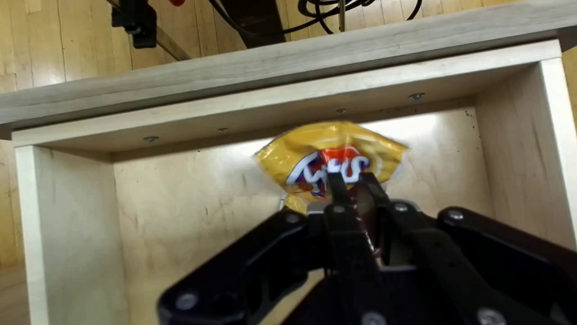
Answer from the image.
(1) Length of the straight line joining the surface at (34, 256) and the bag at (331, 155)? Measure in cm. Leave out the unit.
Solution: 22.0
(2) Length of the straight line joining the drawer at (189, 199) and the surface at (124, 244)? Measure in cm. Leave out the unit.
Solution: 7.9
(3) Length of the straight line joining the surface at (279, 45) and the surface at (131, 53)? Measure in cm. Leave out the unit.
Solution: 111.7
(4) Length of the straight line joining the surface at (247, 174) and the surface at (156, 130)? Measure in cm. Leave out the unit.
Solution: 9.5
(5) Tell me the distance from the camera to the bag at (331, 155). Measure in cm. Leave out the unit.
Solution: 20.4
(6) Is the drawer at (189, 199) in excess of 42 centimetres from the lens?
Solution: No.
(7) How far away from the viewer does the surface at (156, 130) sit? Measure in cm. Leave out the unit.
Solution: 24.7
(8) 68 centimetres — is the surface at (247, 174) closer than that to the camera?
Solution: Yes.
